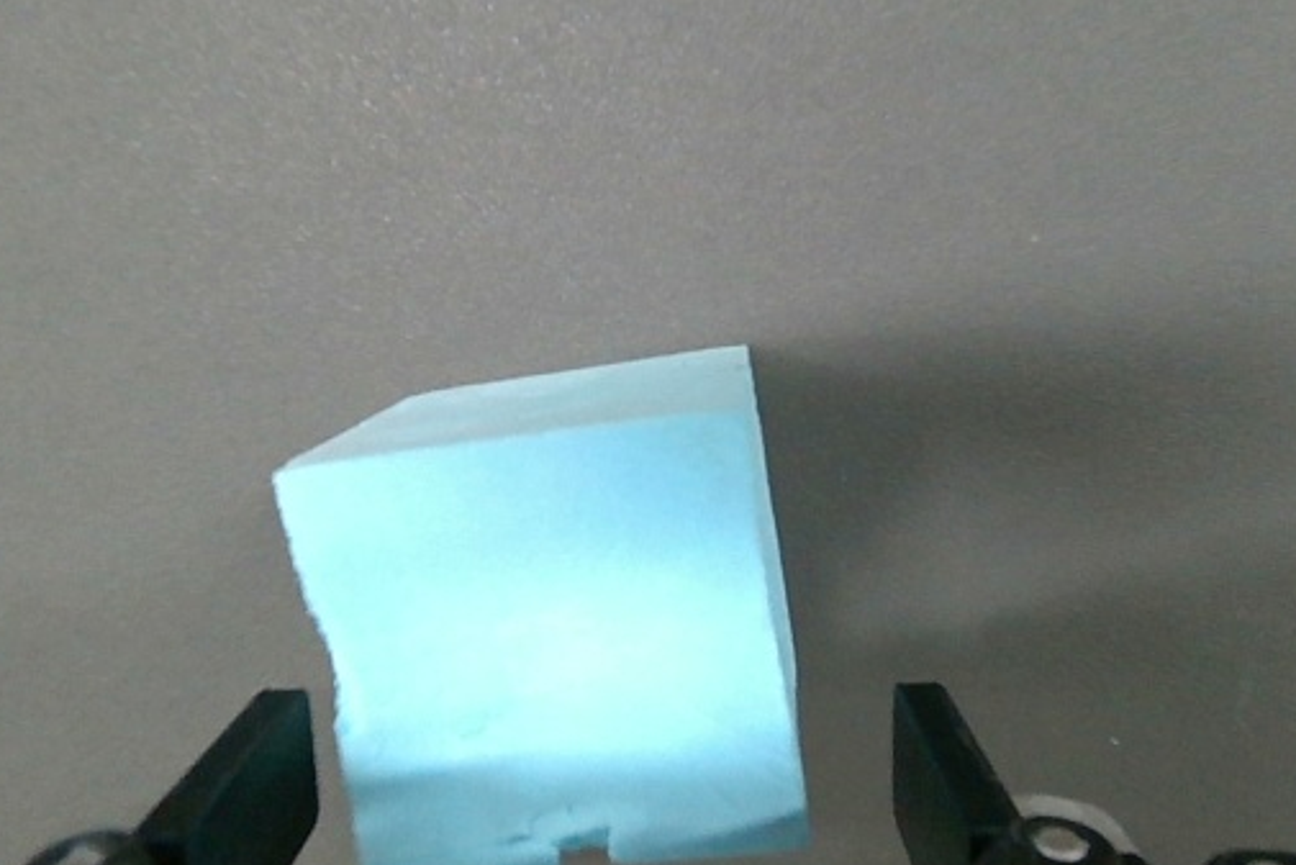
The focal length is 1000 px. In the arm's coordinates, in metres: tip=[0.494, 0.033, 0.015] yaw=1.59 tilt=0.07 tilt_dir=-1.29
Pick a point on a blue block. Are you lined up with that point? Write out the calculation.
Blue block: at (540, 563)
Where the gripper would land: (621, 698)
Error right in the image ≈ -0.002 m
Error up in the image ≈ 0.044 m
Image right, in the arm's axes = (cos(yaw), sin(yaw)) = (cos(1.59), sin(1.59)) = (-0.019, 1.000)
Image up, in the arm's axes = (-sin(yaw), cos(yaw)) = (-1.000, -0.019)
Move = error right · image right + error up · image up = -0.002 · (-0.019, 1.000) + 0.044 · (-1.000, -0.019) = (-0.044, -0.003) m
Goal = tip + move = (0.494, 0.033) + (-0.044, -0.003) = (0.450, 0.030) m
Length of the move = √((-0.044)² + (-0.003)²) = 0.044 m
Lined up (within 0.02 m)? 0.044 ≥ 0.02, so no
